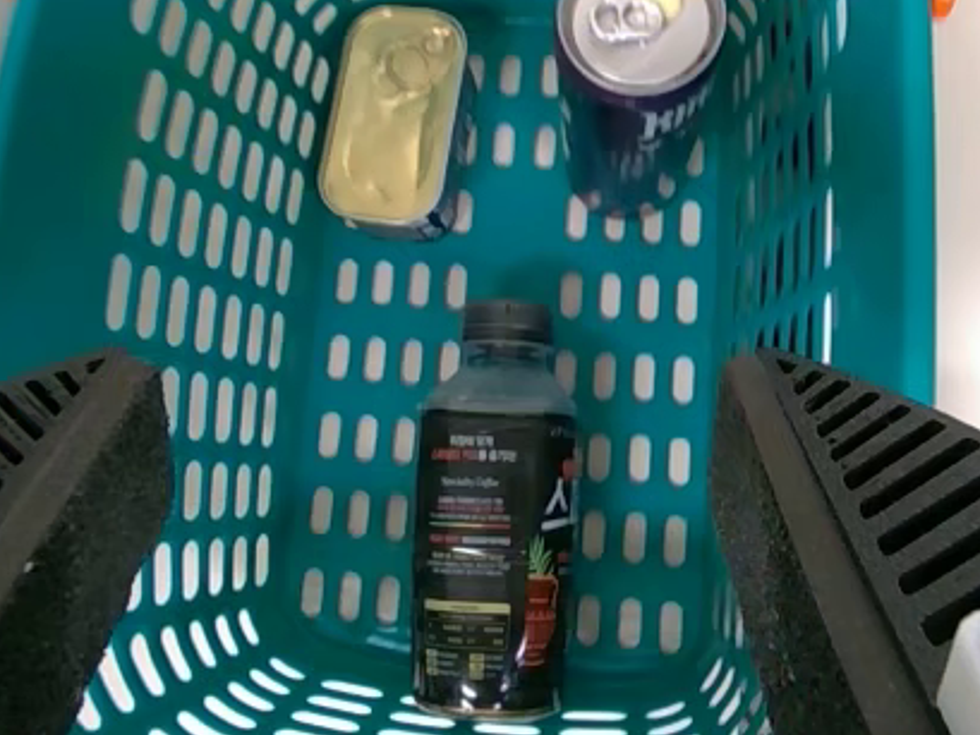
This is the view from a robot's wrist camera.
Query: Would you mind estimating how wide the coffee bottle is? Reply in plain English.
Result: Close to 6.0 cm.
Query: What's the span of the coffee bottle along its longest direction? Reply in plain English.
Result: Around 16.2 cm, longest side.
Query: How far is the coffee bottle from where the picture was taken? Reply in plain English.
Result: 36.1 cm, roughly.
